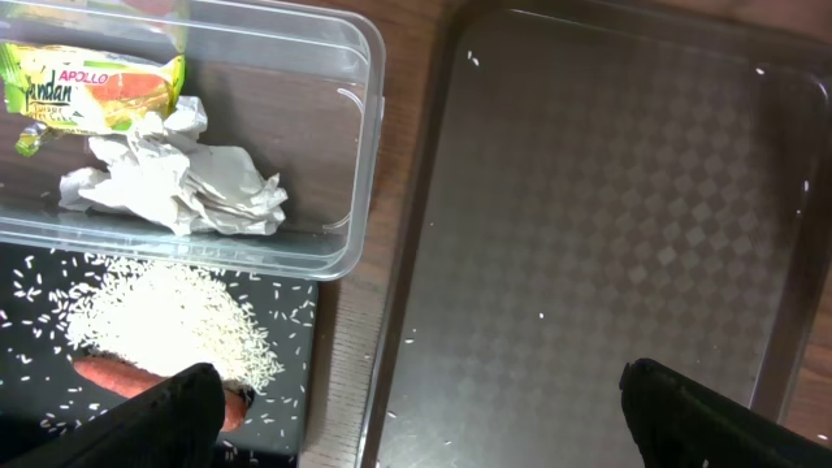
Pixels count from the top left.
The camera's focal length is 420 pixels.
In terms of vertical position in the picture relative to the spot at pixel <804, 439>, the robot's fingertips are further up.
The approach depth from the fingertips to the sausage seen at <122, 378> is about 159 millimeters.
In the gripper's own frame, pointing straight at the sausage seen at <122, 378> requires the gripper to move down.
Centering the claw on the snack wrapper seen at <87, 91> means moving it 221 millimeters to the left and 35 millimeters up.
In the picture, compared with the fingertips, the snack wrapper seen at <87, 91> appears higher.
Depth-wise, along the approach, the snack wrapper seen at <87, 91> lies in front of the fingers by 220 millimeters.
